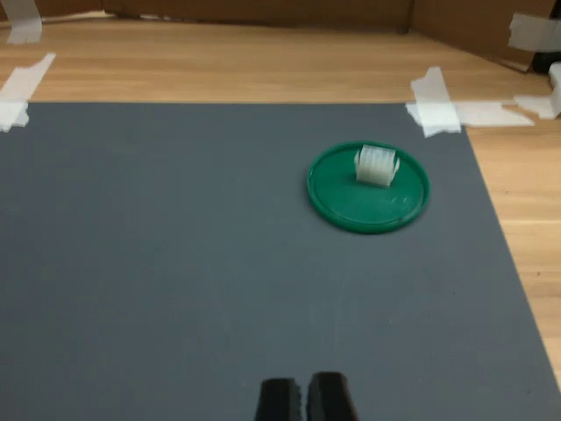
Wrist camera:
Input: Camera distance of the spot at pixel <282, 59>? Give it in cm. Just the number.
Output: 51
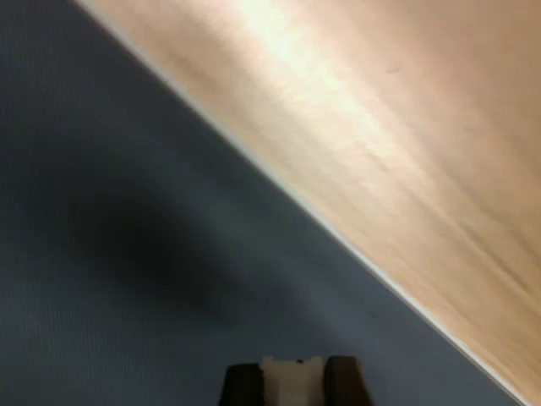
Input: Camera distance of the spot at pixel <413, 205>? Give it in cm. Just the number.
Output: 14
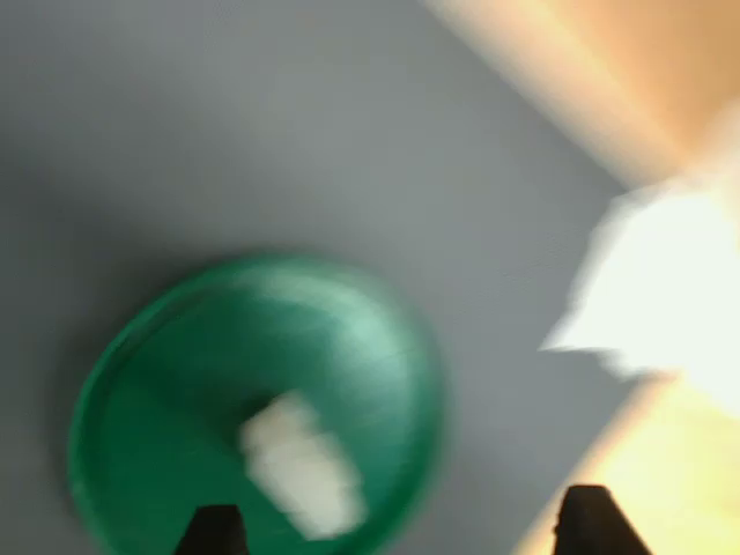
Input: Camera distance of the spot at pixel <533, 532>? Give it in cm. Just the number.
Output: 21
